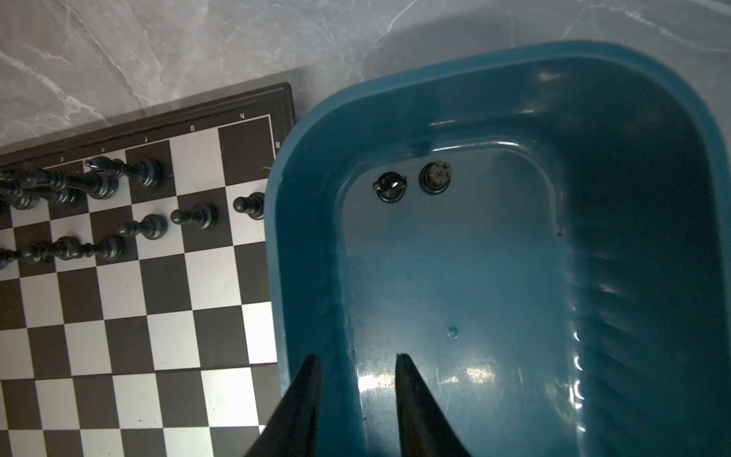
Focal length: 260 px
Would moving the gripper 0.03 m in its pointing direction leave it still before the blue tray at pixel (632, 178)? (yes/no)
yes
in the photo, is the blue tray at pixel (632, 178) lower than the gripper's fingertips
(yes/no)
No.
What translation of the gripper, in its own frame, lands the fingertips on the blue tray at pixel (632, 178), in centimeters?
Using the gripper's own axes, the move from the fingertips to the blue tray at pixel (632, 178) is 11.8 cm to the right, 5.4 cm up and 4.1 cm forward.
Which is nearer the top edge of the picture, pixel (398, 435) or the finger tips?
The finger tips are nearer the top of the picture than pixel (398, 435).
